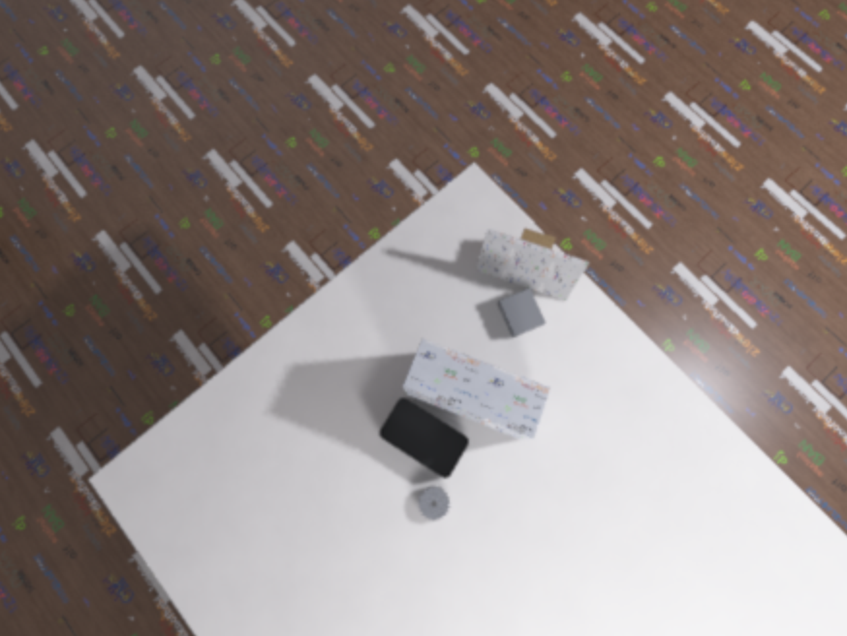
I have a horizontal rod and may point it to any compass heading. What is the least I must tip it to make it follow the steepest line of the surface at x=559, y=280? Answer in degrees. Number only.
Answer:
75
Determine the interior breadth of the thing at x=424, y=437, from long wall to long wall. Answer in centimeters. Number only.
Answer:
5.9
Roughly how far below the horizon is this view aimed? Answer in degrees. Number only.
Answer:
78
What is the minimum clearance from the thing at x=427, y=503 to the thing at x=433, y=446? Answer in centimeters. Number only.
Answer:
1.3
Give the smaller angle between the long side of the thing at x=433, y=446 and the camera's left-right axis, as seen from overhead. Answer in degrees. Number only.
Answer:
32
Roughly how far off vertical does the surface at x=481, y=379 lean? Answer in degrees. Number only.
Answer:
90
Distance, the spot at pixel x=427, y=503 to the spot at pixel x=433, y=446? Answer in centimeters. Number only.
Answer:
7.3
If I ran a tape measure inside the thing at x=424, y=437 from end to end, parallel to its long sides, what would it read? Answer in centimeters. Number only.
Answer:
10.9
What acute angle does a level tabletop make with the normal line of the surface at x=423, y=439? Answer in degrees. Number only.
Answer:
90
